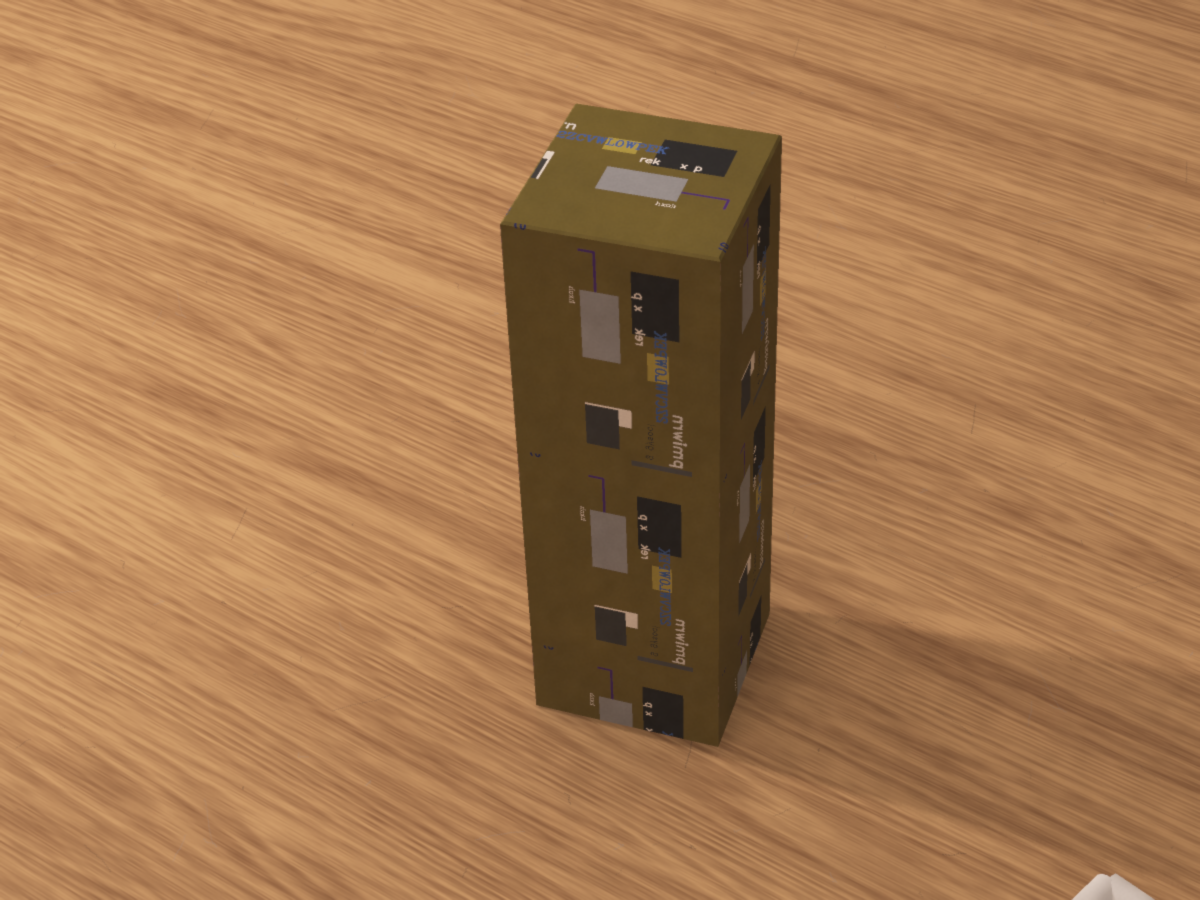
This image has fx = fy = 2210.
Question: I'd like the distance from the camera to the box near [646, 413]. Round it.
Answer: 67 cm

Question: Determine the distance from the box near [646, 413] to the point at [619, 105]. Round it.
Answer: 43 cm

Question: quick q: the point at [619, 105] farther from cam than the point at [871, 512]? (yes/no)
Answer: yes

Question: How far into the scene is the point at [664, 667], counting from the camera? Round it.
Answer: 75 cm

